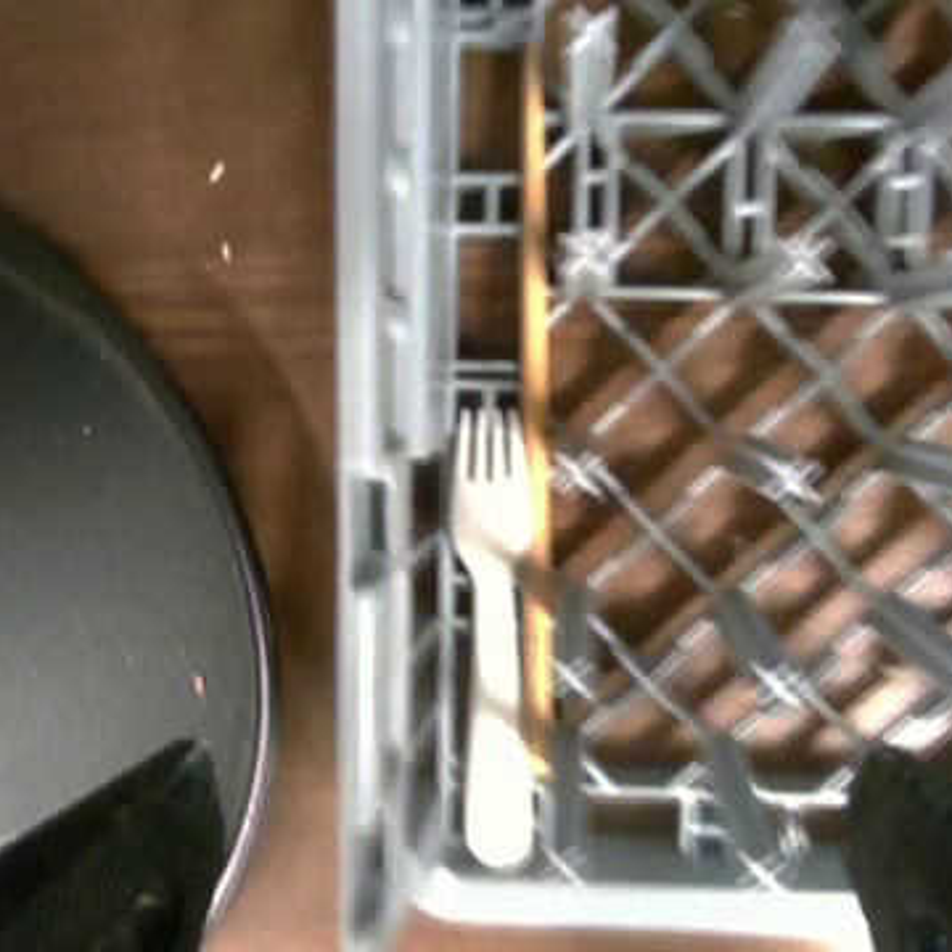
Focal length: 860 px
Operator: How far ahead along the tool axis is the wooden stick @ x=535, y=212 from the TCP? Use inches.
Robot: Approx. 9 inches
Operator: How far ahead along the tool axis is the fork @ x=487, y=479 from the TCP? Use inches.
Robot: Approx. 7 inches
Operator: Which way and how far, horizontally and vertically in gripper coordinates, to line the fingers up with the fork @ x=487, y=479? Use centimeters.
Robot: Left 2 centimeters, then down 5 centimeters
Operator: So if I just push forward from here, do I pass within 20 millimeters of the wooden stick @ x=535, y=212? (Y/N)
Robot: N
